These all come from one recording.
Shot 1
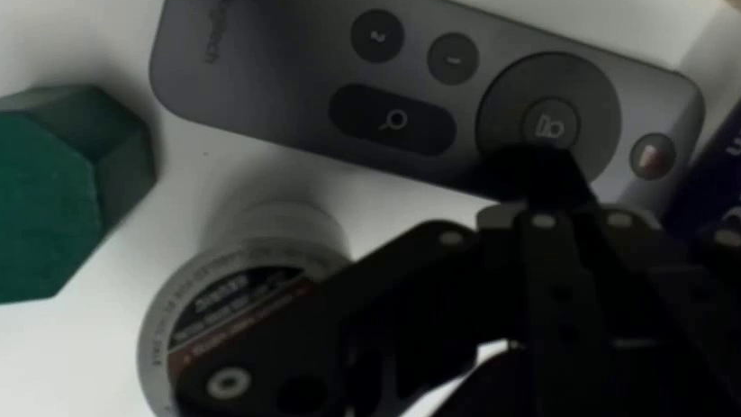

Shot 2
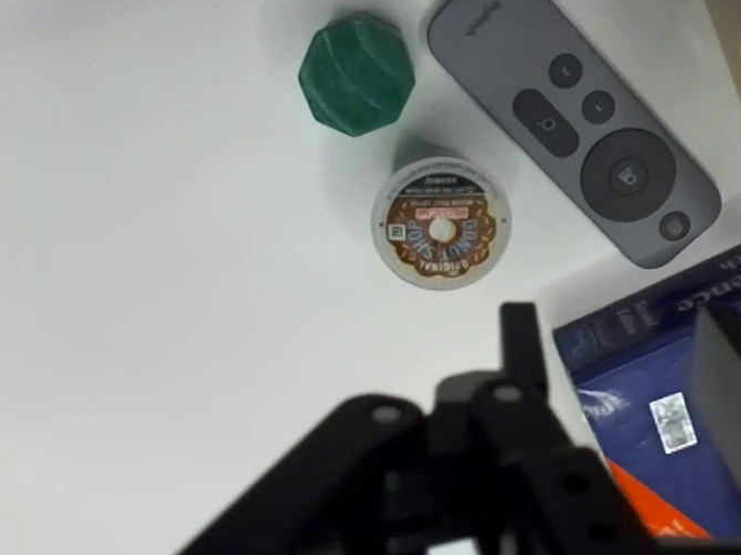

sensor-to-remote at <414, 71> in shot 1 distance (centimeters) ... 16.8
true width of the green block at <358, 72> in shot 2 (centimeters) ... 3.9
